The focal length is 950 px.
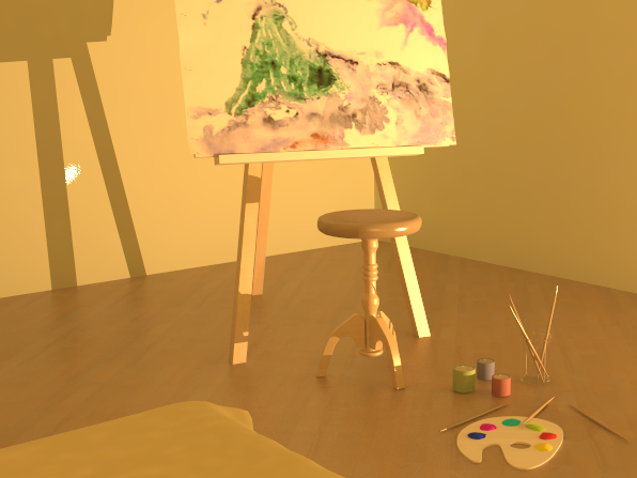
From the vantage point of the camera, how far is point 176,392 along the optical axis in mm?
3137

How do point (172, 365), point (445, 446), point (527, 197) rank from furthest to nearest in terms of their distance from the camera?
1. point (527, 197)
2. point (172, 365)
3. point (445, 446)

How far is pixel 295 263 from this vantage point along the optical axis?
5.15m

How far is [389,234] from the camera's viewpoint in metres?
3.00

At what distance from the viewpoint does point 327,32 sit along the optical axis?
11.6 feet

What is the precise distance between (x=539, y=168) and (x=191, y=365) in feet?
7.05

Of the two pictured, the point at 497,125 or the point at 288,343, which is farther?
the point at 497,125

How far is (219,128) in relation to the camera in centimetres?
337

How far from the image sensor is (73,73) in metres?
4.60

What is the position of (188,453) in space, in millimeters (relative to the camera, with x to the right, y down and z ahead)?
(-207, 346, 1550)

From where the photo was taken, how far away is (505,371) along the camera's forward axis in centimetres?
323

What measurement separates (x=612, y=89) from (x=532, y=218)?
0.81 m

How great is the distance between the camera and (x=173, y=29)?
4862 millimetres

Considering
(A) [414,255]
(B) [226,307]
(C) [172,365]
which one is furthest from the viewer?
(A) [414,255]

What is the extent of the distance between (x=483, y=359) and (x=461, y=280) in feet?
4.84

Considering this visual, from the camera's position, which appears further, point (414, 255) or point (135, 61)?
point (414, 255)

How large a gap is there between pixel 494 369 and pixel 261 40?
1.43 meters

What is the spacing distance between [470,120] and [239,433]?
367 centimetres

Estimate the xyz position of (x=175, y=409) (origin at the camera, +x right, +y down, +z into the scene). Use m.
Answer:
(-0.26, 0.31, 1.75)

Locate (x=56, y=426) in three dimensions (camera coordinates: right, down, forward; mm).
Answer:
(-770, 552, 2883)

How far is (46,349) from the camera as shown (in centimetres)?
369

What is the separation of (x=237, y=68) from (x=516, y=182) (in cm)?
194

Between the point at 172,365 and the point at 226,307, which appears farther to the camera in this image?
the point at 226,307
